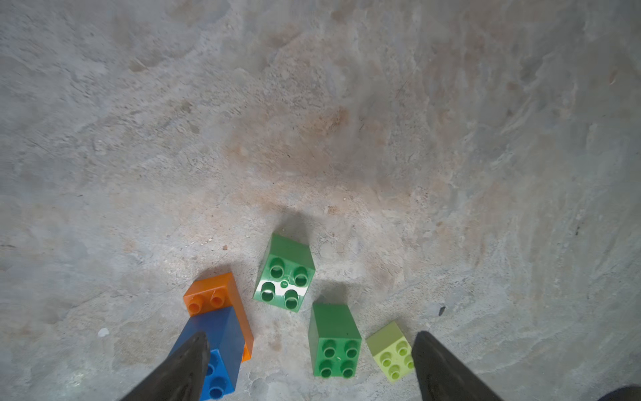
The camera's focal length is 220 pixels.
Along the direction of approach, how far does the lime brick located at (388, 344) lie ahead of the tips? Use a full sentence. Answer: The fingertips would draw even with the lime brick located at (388, 344) after a forward move of 6.2 centimetres.
How far in the gripper's pointing direction does the green brick located at (335, 337) lie beyond the fingertips? Use a full sentence. Answer: The along-axis distance from the fingertips to the green brick located at (335, 337) works out to 4.4 centimetres.
Is my end effector aligned on the green brick located at (335, 337) inside 4.8 centimetres? Answer: no
